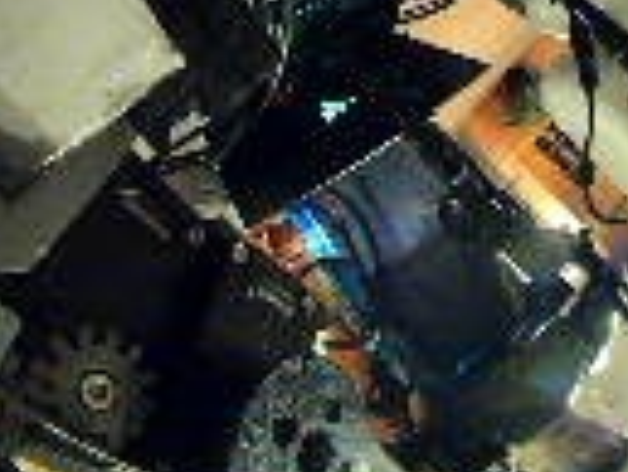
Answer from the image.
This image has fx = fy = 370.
- What is the distance between the camera and pixel (x=557, y=90)?
- 0.31 metres
- Calculate the distance from pixel (x=547, y=240) to pixel (x=479, y=128).
- 4.37 metres
- Depth to pixel (x=460, y=114), please.
- 4.23 metres
